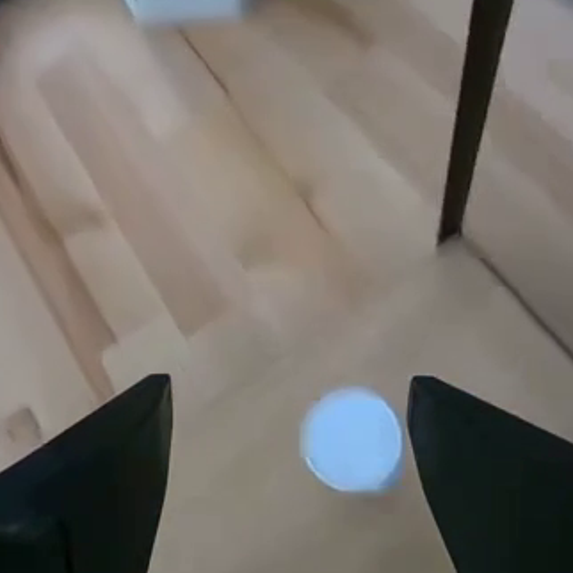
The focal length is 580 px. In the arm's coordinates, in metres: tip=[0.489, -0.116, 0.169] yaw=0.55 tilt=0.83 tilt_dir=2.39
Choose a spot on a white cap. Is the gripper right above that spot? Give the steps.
White cap: pixel (351, 427)
Going straight down, the gripper lands at: (329, 445)
Error right in the image ≈ 0.006 m
Error up in the image ≈ 0.004 m
Image right, in the arm's axes = (cos(yaw), sin(yaw)) = (cos(0.55), sin(0.55)) = (0.853, 0.523)
Image up, in the arm's axes = (-sin(yaw), cos(yaw)) = (-0.523, 0.853)
Move = error right × image right + error up × image up = 0.006 × (0.853, 0.523) + 0.004 × (-0.523, 0.853) = (0.003, 0.007) m
New position = tip + move = (0.489, -0.116) + (0.003, 0.007) = (0.492, -0.109) m
Length of the move = √(0.003² + 0.007²) = 0.008 m
Lined up (within 0.02 m)? 0.008 < 0.02, so yes
